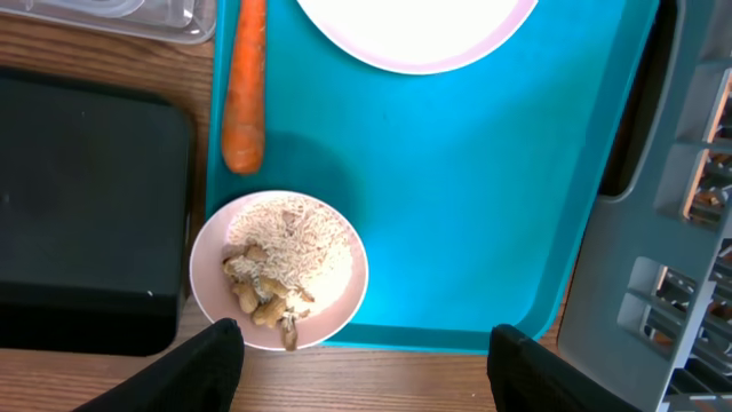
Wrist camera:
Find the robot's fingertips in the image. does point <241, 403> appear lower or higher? lower
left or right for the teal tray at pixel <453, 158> right
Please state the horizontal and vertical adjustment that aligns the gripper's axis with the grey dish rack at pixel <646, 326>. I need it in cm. right by 20.9 centimeters; down by 12.8 centimeters
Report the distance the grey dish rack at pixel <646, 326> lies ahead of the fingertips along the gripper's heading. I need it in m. about 0.137 meters
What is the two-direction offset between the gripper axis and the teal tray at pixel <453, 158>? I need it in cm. right by 6.9 centimeters; down by 2.3 centimeters
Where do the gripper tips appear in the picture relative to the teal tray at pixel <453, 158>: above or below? below
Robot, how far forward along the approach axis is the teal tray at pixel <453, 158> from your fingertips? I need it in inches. about 8.3 inches
